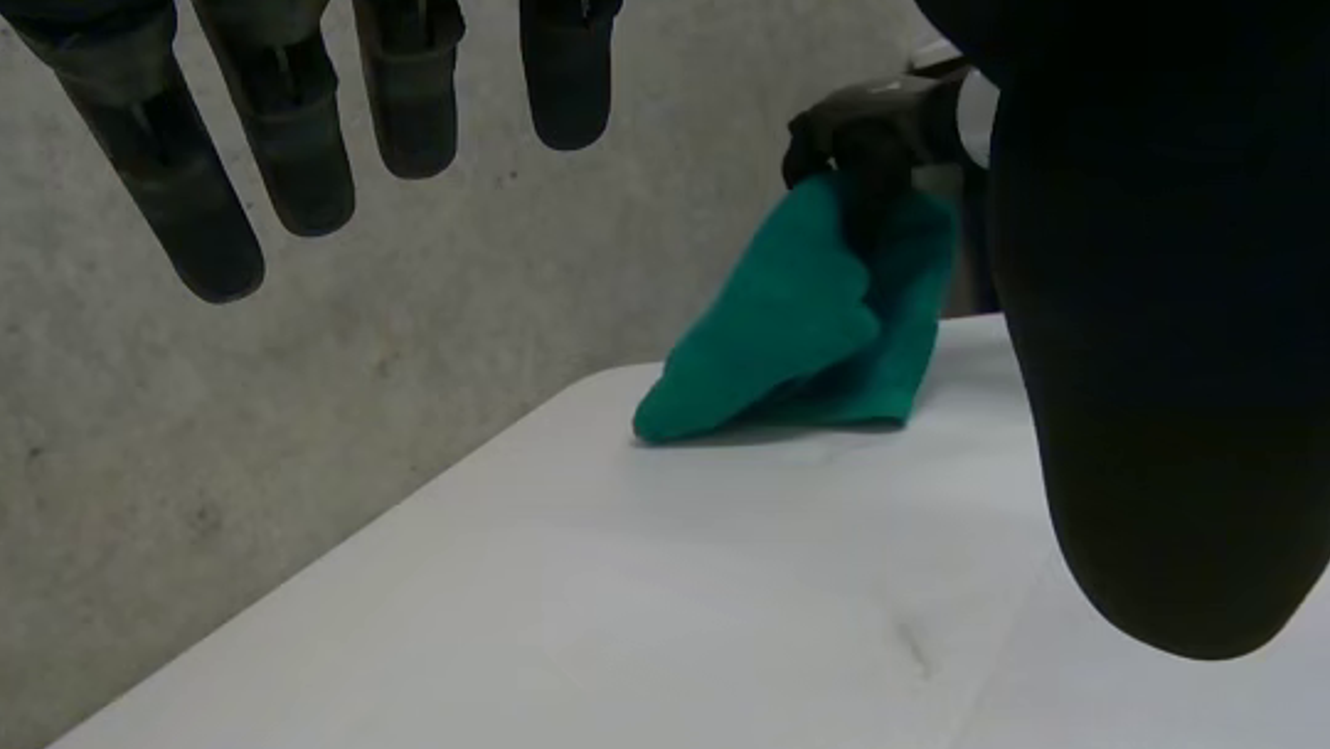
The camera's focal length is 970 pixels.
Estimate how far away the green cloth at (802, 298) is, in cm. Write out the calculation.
Actual size: about 16.8 cm
Edge pixels: (774, 422), (831, 175)
Size in the image = sqrt((831 - 774)^2 + (422 - 175)^2) = 253 px
Depth = focal length * actual size / size in the image = 970 * 16.8 / 253 = 64.4 cm
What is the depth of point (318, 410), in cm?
76.8
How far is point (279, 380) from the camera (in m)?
0.742
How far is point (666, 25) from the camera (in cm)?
110.4
